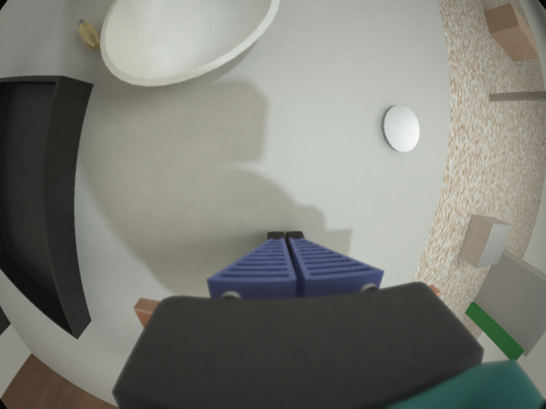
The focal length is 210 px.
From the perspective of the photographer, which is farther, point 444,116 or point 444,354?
point 444,116

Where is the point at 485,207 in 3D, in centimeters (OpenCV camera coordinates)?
(183.2, 2.9, 112.5)

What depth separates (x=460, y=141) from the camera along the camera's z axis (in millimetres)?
956

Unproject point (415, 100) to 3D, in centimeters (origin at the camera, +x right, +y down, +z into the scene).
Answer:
(7.8, -5.7, 8.5)

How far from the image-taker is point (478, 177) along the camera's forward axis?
1.040 m

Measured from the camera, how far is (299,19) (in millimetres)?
71

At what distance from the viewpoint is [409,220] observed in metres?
0.103

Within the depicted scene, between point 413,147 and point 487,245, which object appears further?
point 487,245

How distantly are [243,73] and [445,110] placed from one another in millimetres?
118

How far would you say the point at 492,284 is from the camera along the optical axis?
127.5cm

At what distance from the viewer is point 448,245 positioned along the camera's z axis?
1.169m

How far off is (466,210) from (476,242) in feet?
0.883

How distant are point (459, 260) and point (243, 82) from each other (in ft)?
6.784

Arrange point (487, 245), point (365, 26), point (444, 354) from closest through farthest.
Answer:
point (444, 354), point (365, 26), point (487, 245)

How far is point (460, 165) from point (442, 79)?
151.2cm

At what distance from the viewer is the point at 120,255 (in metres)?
0.097

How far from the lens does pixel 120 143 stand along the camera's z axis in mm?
81
